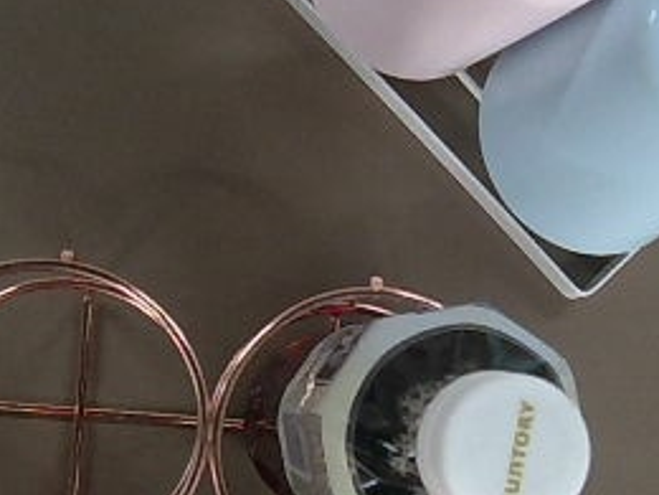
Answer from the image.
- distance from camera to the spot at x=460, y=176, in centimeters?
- roughly 44.3 centimeters
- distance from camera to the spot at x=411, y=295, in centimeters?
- roughly 41.7 centimeters
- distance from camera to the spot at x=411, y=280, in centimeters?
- roughly 44.0 centimeters
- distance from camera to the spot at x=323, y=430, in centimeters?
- roughly 25.6 centimeters
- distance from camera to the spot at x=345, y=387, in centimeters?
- roughly 25.8 centimeters
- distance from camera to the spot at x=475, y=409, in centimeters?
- roughly 22.3 centimeters
